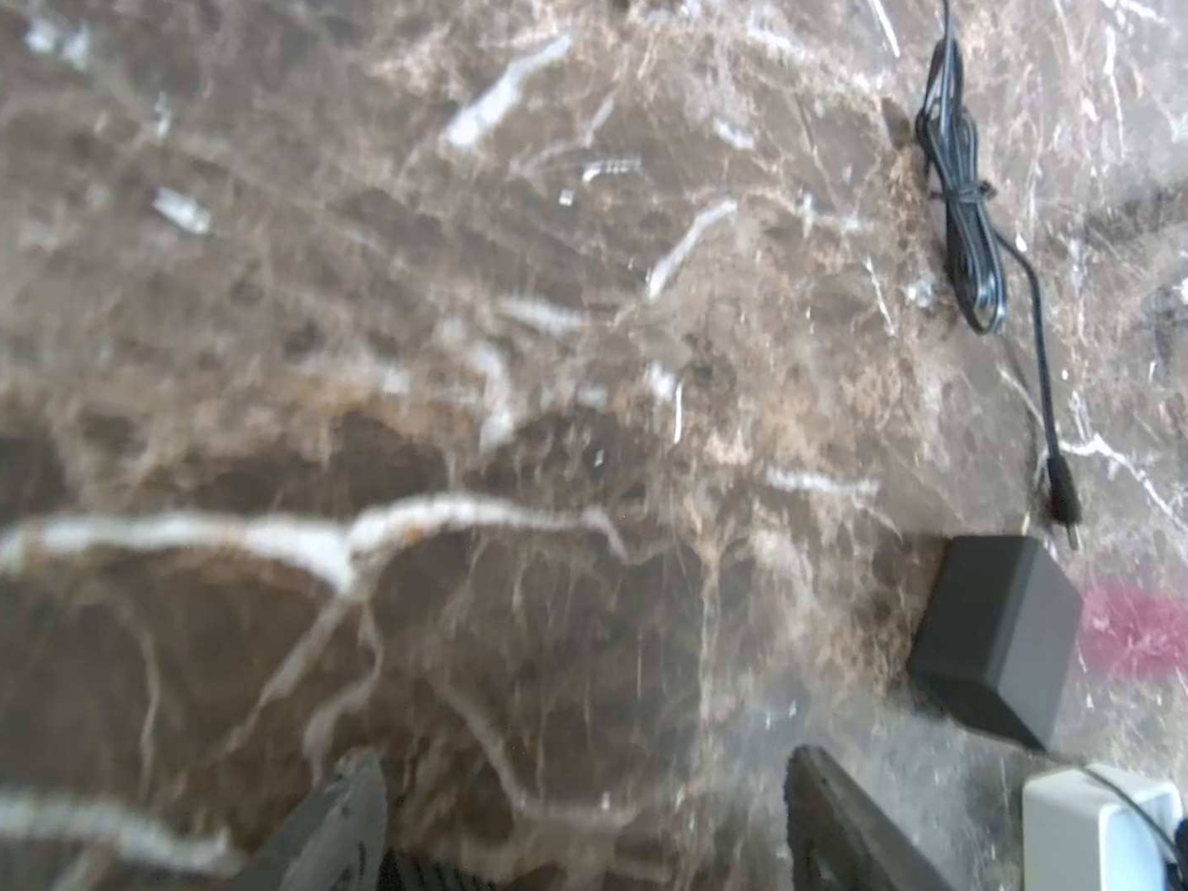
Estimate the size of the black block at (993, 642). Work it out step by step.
True size ≈ 5.7 cm
Opposite edges: (971, 730), (1022, 535)
Size in the image = √((1022 - 971)² + (730 - 535)²) = 202 px
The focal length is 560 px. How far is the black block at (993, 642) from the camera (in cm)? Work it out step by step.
Depth = focal length · true size / size in the image = 560 · 5.7 / 202 = 15.8 cm
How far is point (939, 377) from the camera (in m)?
0.20
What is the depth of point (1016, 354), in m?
0.22
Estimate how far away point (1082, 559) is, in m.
0.24
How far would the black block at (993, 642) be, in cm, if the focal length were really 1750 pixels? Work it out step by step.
Depth = focal length · true size / size in the image = 1750 · 5.7 / 202 = 49.4 cm
